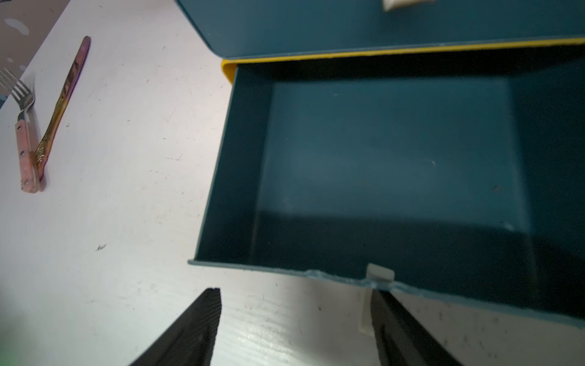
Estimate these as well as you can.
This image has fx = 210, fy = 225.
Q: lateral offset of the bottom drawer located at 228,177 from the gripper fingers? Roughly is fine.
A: Left by 4cm
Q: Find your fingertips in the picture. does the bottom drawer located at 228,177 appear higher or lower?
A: Higher
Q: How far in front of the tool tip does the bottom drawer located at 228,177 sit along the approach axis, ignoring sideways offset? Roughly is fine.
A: About 5cm
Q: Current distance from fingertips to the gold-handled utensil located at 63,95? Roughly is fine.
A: About 40cm
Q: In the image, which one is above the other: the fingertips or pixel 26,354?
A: The fingertips
